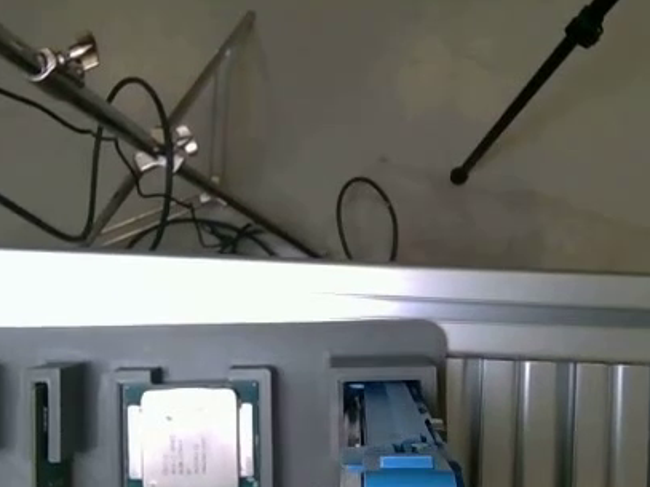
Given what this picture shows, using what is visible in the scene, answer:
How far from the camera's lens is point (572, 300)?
262 mm

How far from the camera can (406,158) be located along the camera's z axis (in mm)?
1114

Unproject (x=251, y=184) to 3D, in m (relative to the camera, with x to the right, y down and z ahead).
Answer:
(-0.127, -0.102, 1.113)

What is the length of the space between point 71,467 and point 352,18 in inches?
40.47

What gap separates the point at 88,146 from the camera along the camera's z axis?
1.13 metres

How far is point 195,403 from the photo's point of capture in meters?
0.24

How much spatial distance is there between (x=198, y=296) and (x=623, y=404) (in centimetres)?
18.6

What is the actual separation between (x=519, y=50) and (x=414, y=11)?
202 millimetres

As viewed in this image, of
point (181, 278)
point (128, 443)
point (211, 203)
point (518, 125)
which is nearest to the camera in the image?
point (128, 443)

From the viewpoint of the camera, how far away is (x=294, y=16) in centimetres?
114.4

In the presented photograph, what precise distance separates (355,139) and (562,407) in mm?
897

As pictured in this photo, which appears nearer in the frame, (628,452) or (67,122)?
(628,452)

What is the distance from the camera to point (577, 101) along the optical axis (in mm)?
1120

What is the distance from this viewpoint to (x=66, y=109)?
44.87 inches

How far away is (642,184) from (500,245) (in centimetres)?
27.9

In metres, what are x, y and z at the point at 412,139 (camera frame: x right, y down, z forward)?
(0.156, -0.183, 1.117)

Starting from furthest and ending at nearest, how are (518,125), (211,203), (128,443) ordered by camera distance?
1. (518,125)
2. (211,203)
3. (128,443)

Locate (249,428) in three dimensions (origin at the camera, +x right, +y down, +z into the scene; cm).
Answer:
(-2.9, 7.2, 24.2)

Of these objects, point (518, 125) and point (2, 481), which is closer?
point (2, 481)

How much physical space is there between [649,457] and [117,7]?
115.4cm

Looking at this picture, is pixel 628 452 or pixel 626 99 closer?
pixel 628 452

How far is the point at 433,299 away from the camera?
0.26 m

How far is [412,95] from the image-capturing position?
1.13 meters
